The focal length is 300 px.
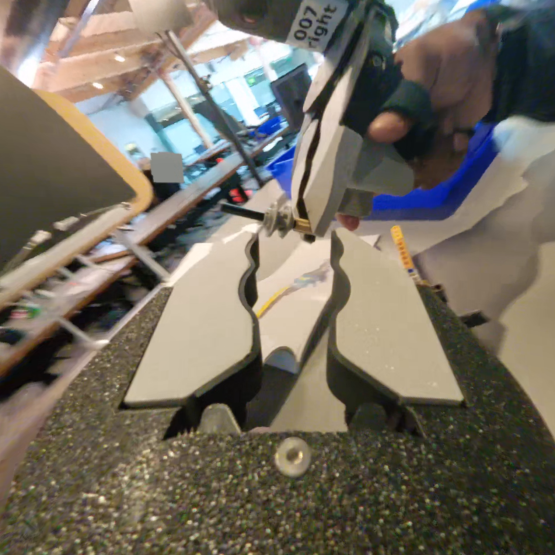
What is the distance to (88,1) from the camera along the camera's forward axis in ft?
12.283

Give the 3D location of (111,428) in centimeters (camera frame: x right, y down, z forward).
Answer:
(-3.2, 2.9, 6.2)

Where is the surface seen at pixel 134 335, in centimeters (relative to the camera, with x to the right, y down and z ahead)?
(-3.6, 1.4, 8.1)

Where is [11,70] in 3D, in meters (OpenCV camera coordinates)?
(-3.059, -2.423, 3.466)

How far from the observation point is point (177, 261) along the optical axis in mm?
3786

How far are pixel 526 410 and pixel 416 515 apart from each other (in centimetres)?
3.4

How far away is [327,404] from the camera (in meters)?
0.219

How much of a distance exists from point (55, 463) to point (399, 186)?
173mm

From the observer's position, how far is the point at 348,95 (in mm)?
140

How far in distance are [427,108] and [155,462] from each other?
18.2cm

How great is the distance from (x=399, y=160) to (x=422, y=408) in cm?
14.4

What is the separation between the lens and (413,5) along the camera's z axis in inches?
171.78

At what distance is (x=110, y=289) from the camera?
1611mm

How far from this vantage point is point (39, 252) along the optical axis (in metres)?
0.416

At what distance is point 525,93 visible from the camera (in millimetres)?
198

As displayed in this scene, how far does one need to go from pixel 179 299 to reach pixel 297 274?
282mm

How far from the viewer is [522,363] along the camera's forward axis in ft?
0.556
